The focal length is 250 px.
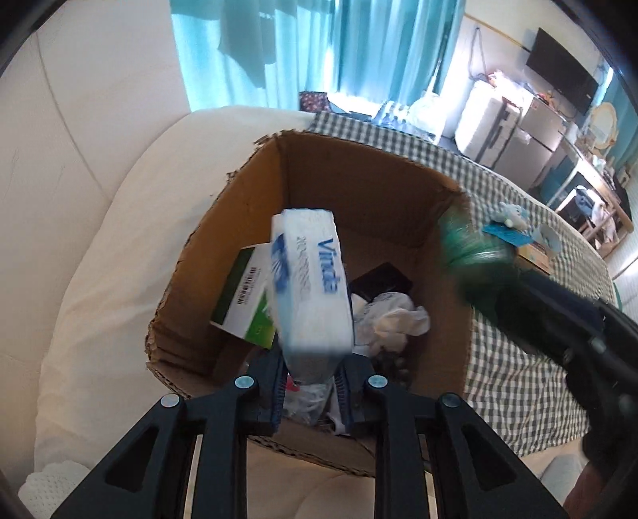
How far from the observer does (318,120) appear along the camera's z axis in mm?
449

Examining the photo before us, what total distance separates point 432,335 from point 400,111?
173.9 cm

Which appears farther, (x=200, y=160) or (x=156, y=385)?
(x=200, y=160)

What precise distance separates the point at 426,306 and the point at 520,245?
28.1 centimetres

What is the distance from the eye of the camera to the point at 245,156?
1.395 feet

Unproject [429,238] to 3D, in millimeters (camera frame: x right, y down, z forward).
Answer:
(155, -46, 289)

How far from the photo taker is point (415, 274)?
1.024 ft

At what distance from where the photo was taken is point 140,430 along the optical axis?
4.8 centimetres

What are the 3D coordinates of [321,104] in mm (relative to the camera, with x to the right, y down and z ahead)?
(82, -1161, 1405)

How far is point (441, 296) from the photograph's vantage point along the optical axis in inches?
8.49

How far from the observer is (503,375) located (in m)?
0.263

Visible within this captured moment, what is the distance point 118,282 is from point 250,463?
33.5cm

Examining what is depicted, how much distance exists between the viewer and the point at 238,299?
0.717ft

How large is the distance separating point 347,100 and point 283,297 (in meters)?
2.199

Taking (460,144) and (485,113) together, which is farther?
(460,144)

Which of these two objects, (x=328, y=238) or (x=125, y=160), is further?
(x=125, y=160)

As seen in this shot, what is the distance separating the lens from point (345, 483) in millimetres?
210
